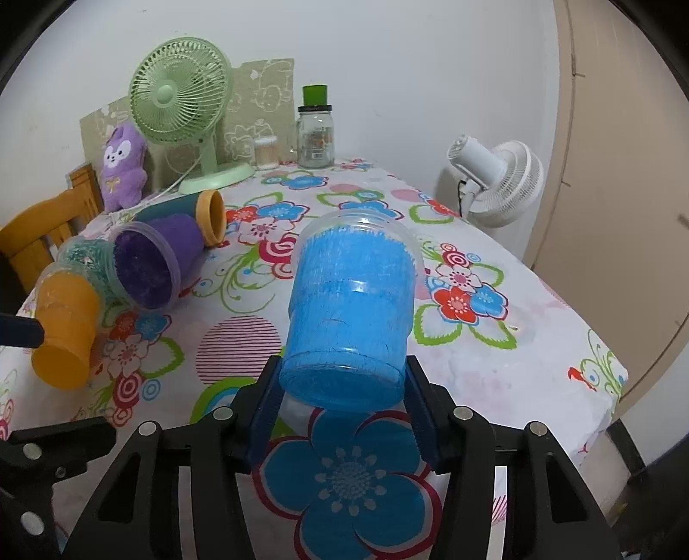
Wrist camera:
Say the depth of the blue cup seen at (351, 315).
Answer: 10.1 centimeters.
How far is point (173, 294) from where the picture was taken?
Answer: 17.3 centimeters.
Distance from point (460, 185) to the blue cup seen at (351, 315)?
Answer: 69.8 centimeters.
